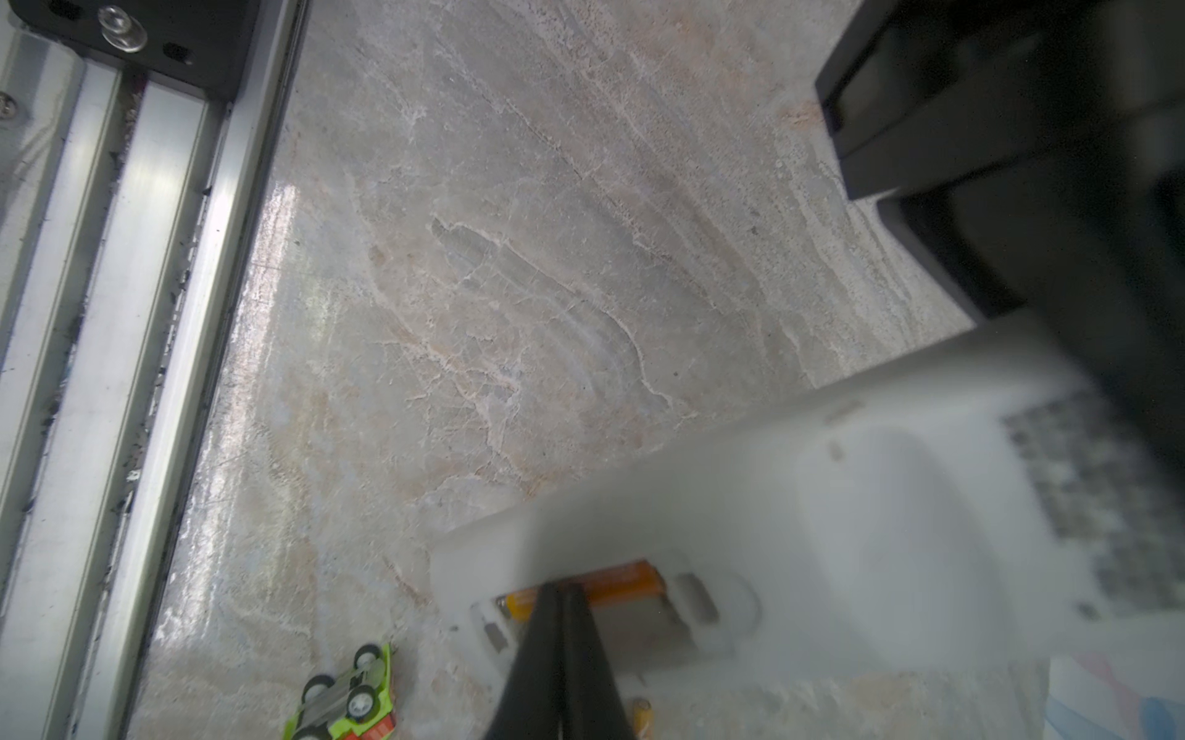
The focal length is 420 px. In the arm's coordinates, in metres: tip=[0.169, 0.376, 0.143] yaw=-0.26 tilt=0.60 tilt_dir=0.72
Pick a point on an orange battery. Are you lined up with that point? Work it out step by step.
Orange battery: at (631, 581)
Going straight down, the gripper lands at: (465, 479)
Gap right in the picture ≈ 0.011 m
Gap up in the picture ≈ 0.010 m, ignoring height (the point only appears below the landing spot because of the viewpoint)
Picture right, in the arm's axes = (cos(yaw), sin(yaw)) = (cos(-0.26), sin(-0.26)) = (0.966, -0.257)
Picture up, in the arm's axes = (-sin(yaw), cos(yaw)) = (0.257, 0.966)
Move = gap right * picture right + gap up * picture up = 0.011 * (0.966, -0.257) + 0.010 * (0.257, 0.966) = (0.013, 0.007) m
Goal = tip + move = (0.169, 0.376) + (0.013, 0.007) = (0.182, 0.383) m
Distance to move = sqrt(0.013^2 + 0.007^2) = 0.015 m
Lined up (within 0.02 m)? 0.015 < 0.02, so yes
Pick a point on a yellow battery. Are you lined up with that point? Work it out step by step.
Yellow battery: at (639, 718)
Going straight down, the gripper lands at: (465, 479)
Gap right in the picture ≈ 0.099 m
Gap up in the picture ≈ -0.136 m
Picture right, in the arm's axes = (cos(yaw), sin(yaw)) = (cos(-0.26), sin(-0.26)) = (0.966, -0.257)
Picture up, in the arm's axes = (-sin(yaw), cos(yaw)) = (0.257, 0.966)
Move = gap right * picture right + gap up * picture up = 0.099 * (0.966, -0.257) + (-0.136) * (0.257, 0.966) = (0.061, -0.157) m
Goal = tip + move = (0.169, 0.376) + (0.061, -0.157) = (0.230, 0.219) m
Distance to move = sqrt(0.061^2 + (-0.157)^2) = 0.168 m
Lined up (within 0.02 m)? 0.168 >= 0.02, so no
